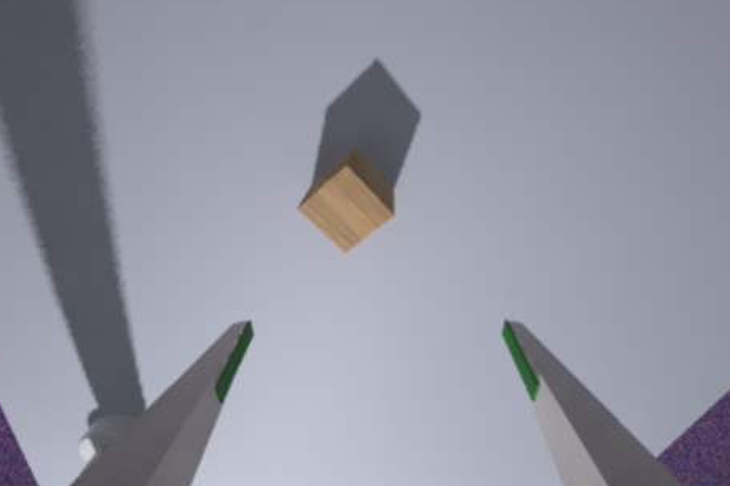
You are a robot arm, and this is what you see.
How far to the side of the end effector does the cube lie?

left by 0.7 inches

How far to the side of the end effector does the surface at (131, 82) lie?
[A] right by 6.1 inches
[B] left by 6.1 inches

B

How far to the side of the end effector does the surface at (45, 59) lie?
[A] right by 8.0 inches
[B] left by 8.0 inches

B

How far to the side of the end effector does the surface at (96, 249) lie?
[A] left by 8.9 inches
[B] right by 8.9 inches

A

